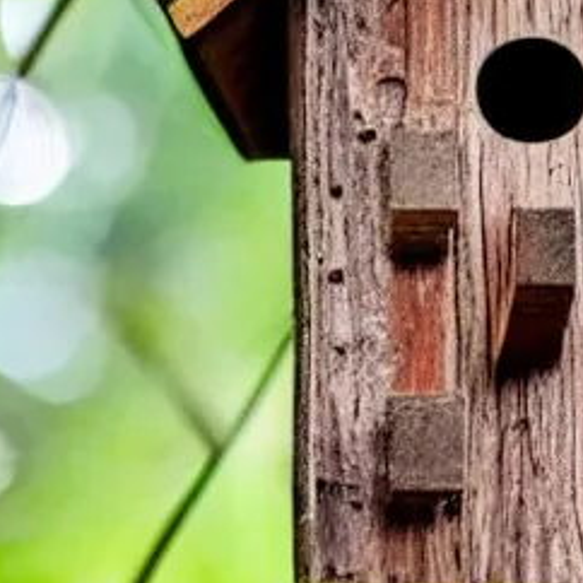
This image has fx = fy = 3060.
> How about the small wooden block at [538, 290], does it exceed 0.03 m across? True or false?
False
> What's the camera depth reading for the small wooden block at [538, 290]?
Approximately 0.739 m
